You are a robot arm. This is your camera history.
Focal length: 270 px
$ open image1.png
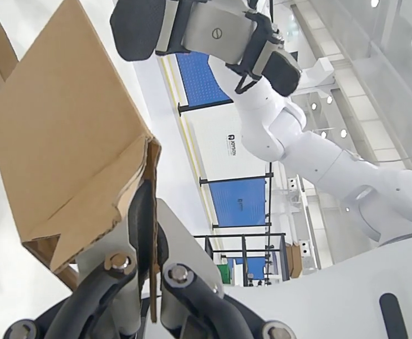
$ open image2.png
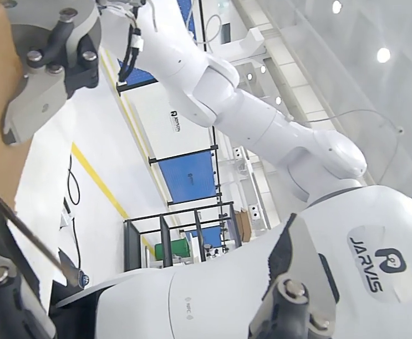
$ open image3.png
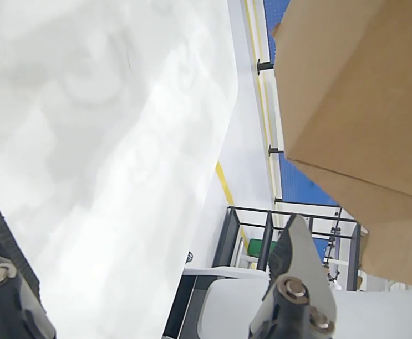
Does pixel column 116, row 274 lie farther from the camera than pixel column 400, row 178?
Yes
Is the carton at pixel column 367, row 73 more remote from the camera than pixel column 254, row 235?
No
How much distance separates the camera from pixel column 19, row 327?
0.06 metres
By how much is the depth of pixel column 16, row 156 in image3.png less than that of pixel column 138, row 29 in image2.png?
0.09 metres
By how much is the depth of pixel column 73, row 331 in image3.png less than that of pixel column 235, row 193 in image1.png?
4.09 metres
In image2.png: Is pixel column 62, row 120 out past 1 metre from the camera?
No
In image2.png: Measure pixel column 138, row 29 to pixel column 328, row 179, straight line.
0.43 metres
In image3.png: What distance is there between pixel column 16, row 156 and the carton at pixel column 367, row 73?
0.17 metres
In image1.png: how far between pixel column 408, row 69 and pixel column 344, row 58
1.33 metres
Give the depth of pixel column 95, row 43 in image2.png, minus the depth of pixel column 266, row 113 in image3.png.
-3.57 metres
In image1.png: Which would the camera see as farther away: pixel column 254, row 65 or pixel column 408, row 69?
Pixel column 408, row 69
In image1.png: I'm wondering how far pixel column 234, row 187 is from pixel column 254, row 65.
4.01 metres
